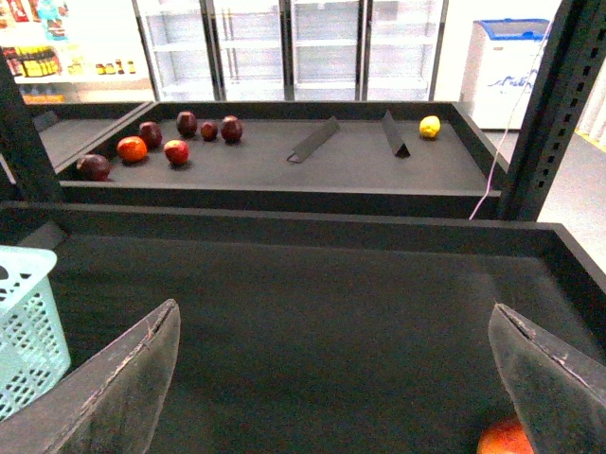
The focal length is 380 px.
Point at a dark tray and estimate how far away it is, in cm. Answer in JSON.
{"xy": [335, 330], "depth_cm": 59.9}
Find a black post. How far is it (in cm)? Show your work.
Pixel: (575, 51)
Opposite edges: (529, 102), (578, 117)
Apparent size = √((578 − 529)² + (117 − 102)²) = 51 px
Actual size ≈ 8.2 cm
Depth = focal length × actual size / apparent size = 380 × 8.2 / 51 = 61.1 cm
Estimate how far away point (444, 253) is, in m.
0.752
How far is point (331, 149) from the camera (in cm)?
123.1
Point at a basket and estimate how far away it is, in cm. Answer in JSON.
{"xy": [34, 357], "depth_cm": 47.8}
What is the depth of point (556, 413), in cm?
7.7
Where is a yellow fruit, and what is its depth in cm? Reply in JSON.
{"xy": [430, 123], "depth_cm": 127.8}
